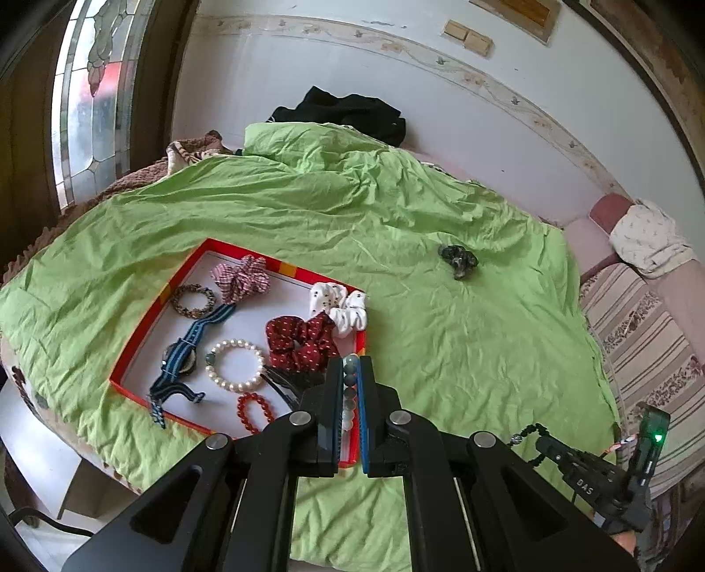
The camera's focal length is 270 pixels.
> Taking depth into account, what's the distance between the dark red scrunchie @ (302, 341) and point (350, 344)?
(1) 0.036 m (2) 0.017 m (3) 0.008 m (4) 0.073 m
4
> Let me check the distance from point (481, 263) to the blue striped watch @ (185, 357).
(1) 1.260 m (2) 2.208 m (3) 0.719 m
3
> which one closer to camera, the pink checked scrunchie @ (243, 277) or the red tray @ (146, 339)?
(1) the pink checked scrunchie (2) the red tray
2
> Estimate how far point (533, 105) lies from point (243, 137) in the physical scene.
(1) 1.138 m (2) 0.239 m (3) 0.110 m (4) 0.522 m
1
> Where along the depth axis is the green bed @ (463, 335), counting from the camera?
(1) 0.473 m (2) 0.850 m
1
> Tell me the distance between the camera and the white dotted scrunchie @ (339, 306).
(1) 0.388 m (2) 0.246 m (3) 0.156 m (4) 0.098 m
1
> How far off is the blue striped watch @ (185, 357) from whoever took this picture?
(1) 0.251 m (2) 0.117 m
1
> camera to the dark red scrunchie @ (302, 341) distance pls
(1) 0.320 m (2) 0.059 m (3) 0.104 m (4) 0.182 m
1
